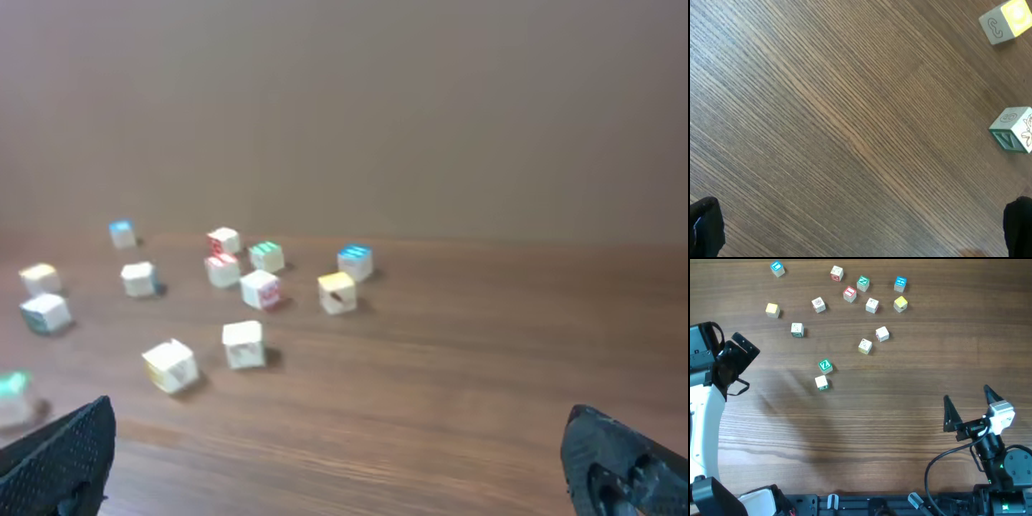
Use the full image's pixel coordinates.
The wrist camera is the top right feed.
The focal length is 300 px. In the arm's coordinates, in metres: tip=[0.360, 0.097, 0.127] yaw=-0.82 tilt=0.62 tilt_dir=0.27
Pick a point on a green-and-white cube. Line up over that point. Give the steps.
Green-and-white cube: pixel (1018, 129)
Spot straight below the gripper: (809, 165)
Error right in the picture ≈ 0.175 m
Error up in the picture ≈ 0.029 m
Picture right, in the arm's axes = (cos(yaw), sin(yaw)) = (cos(-0.82), sin(-0.82)) = (0.682, -0.731)
Picture up, in the arm's axes = (-sin(yaw), cos(yaw)) = (0.731, 0.682)
Move = error right × picture right + error up × picture up = 0.175 × (0.682, -0.731) + 0.029 × (0.731, 0.682) = (0.141, -0.108) m
Goal = tip + move = (0.360, 0.097) + (0.141, -0.108) = (0.501, -0.011) m
Length of the move = √(0.141² + (-0.108)²) = 0.178 m
Already lined up (within 0.02 m)? 0.178 ≥ 0.02, so no
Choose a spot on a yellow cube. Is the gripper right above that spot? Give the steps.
Yellow cube: pixel (1006, 19)
Spot straight below the gripper: (809, 165)
Error right in the picture ≈ 0.164 m
Error up in the picture ≈ 0.126 m
Picture right, in the arm's axes = (cos(yaw), sin(yaw)) = (cos(-0.82), sin(-0.82)) = (0.682, -0.731)
Picture up, in the arm's axes = (-sin(yaw), cos(yaw)) = (0.731, 0.682)
Move = error right × picture right + error up × picture up = 0.164 × (0.682, -0.731) + 0.126 × (0.731, 0.682) = (0.204, -0.034) m
Goal = tip + move = (0.360, 0.097) + (0.204, -0.034) = (0.564, 0.063) m
Length of the move = √(0.204² + (-0.034)²) = 0.207 m
Lined up (within 0.02 m)? 0.207 ≥ 0.02, so no
